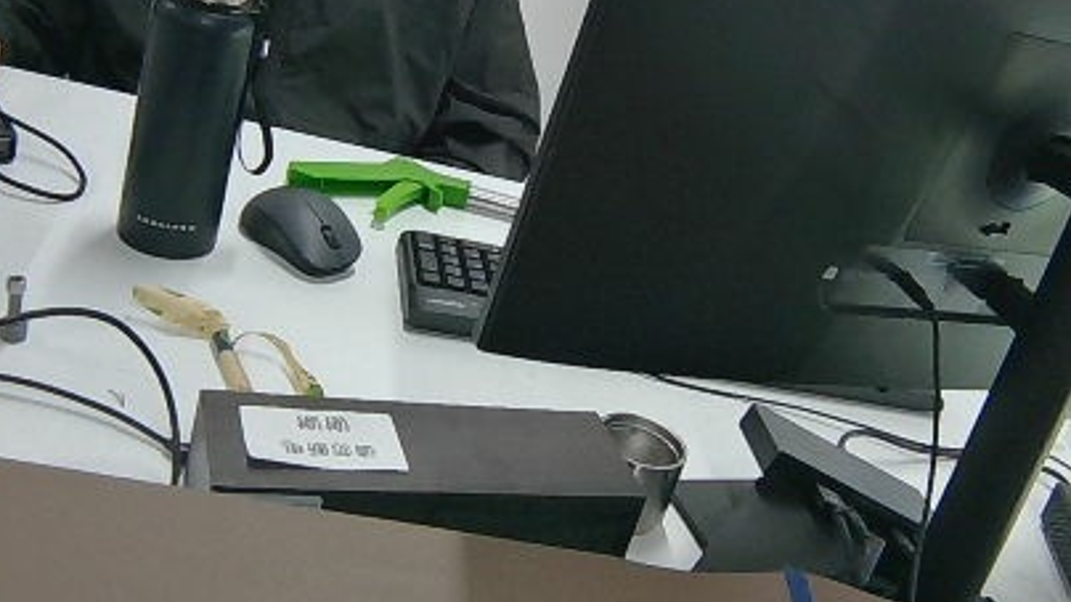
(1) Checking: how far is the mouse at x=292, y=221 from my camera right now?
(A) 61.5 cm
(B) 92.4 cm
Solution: (B) 92.4 cm
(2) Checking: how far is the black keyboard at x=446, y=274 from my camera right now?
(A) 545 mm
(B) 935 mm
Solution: (B) 935 mm
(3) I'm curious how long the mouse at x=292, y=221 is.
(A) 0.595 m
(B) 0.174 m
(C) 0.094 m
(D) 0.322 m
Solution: (C) 0.094 m
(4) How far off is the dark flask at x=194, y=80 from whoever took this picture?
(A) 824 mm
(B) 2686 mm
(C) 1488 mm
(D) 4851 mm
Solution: (A) 824 mm
